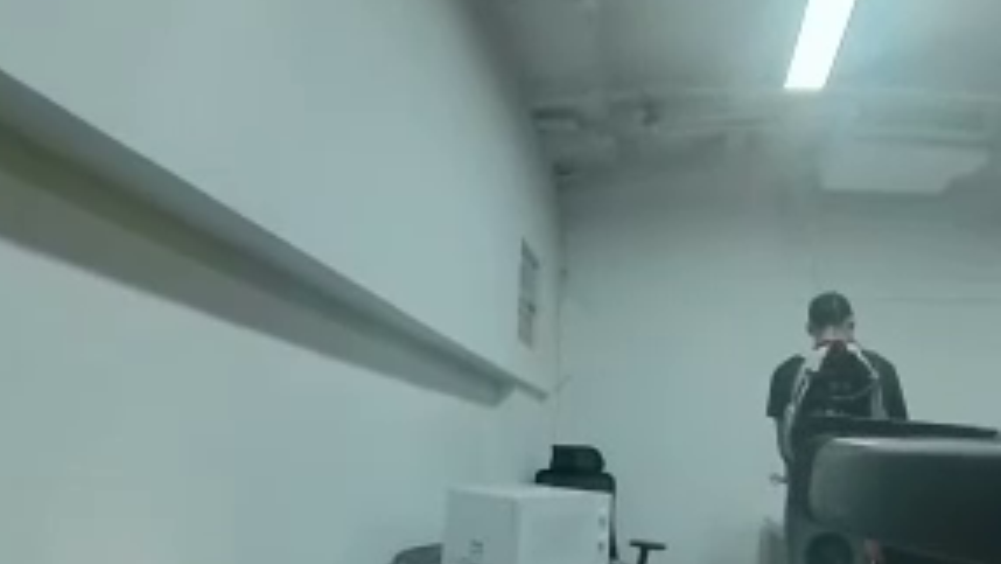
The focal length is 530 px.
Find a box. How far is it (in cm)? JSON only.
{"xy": [502, 534], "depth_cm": 134.2}
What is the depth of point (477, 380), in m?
2.495
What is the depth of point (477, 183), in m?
2.056
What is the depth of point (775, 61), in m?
2.433
